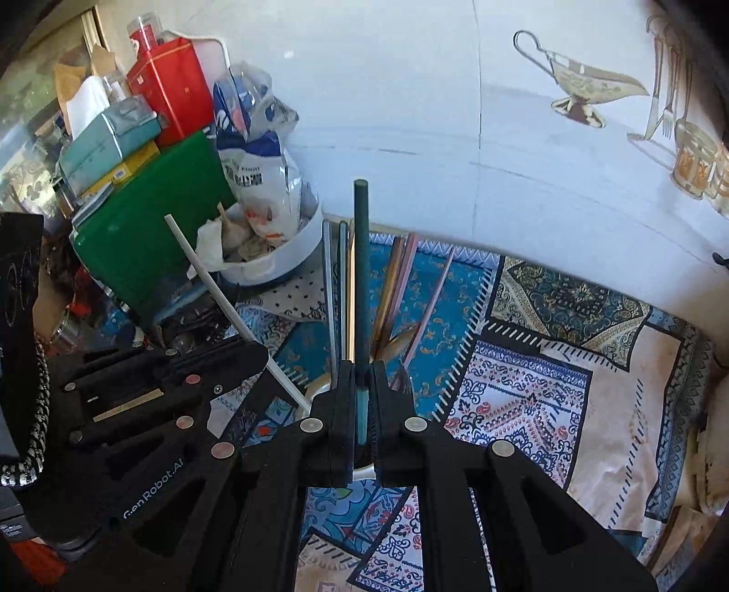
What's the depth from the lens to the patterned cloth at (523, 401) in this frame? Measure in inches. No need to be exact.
about 10 inches
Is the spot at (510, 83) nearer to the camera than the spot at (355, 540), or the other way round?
the spot at (510, 83)
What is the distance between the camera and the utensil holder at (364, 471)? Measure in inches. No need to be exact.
about 7 inches
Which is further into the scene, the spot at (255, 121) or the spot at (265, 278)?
the spot at (265, 278)
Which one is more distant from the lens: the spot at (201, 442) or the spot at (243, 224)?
the spot at (243, 224)
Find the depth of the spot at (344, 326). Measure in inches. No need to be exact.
about 8 inches
